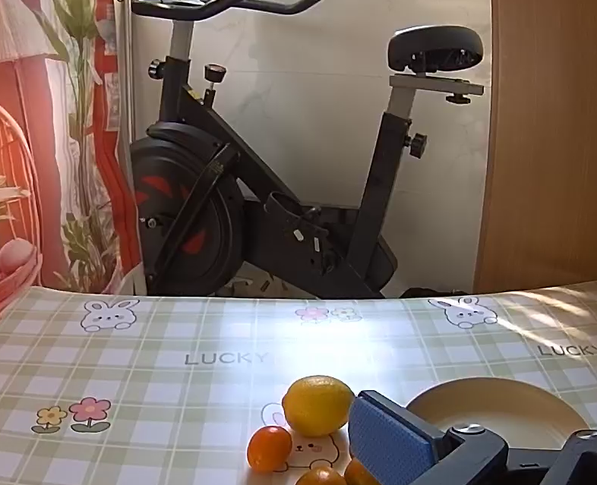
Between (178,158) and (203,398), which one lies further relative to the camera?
(178,158)

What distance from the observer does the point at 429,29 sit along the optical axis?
973mm

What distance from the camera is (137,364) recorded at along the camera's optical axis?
0.582 metres

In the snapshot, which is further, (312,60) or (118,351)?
(312,60)

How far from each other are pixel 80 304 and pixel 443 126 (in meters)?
1.100

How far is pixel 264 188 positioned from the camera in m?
1.359

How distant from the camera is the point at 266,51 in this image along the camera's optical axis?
60.70 inches

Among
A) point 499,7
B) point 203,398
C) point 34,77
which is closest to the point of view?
point 203,398

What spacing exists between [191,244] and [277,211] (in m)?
0.425

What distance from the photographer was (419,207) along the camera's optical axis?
61.17 inches

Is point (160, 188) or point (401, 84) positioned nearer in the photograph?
point (401, 84)

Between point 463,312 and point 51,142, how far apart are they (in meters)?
0.747

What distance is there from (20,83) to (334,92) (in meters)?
0.901

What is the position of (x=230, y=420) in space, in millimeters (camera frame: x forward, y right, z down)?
(506, -59, 165)

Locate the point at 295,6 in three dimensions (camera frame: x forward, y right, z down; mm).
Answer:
(1369, 14, -599)

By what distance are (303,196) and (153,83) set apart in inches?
21.03

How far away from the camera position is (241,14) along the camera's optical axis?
4.979 ft

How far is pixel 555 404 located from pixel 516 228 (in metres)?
0.397

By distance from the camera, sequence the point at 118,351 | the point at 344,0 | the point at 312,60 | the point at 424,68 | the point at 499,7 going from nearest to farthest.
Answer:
the point at 118,351 < the point at 499,7 < the point at 424,68 < the point at 344,0 < the point at 312,60

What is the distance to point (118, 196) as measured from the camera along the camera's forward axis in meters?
1.333

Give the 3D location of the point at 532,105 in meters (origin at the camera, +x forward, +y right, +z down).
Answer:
(0.754, 0.344, -0.192)

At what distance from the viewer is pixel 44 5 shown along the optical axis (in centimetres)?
88.3

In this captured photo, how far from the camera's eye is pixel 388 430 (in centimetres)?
12.3
